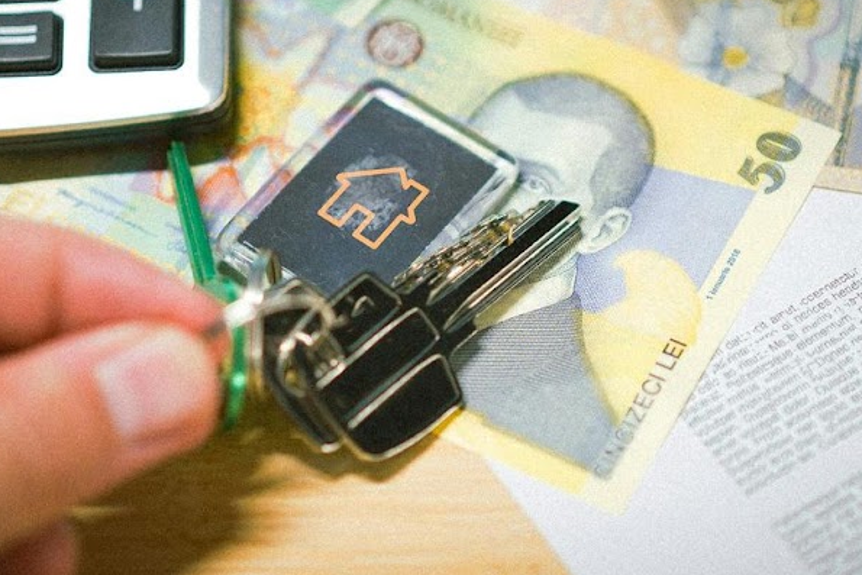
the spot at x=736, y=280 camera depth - 334 millimeters
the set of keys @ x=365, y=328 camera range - 316 millimeters
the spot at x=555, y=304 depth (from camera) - 332 millimeters
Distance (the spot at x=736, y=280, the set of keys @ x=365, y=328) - 68 millimeters
